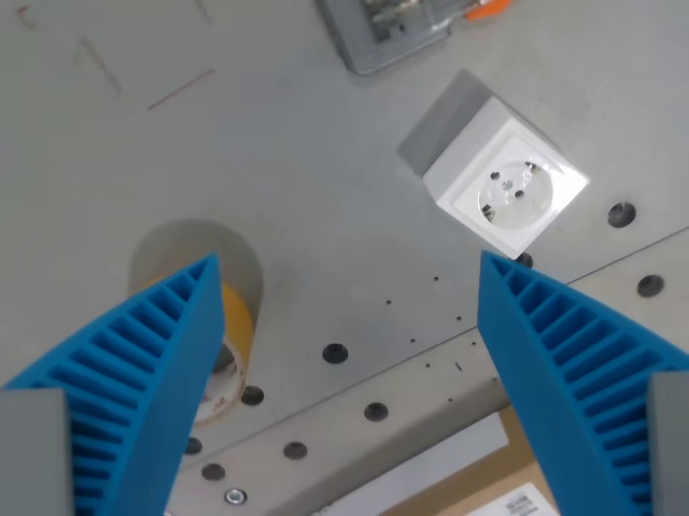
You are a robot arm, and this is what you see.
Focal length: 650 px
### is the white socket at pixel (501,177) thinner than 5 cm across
no

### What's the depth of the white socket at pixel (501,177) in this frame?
The depth of the white socket at pixel (501,177) is 37.1 cm.

